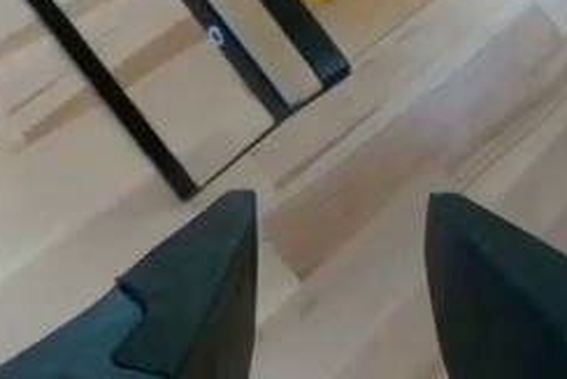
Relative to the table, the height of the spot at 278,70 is 150mm.
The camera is 354mm above the table.
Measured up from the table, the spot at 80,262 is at 0mm.
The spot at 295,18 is 180mm above the table.
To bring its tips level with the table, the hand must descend 260mm.
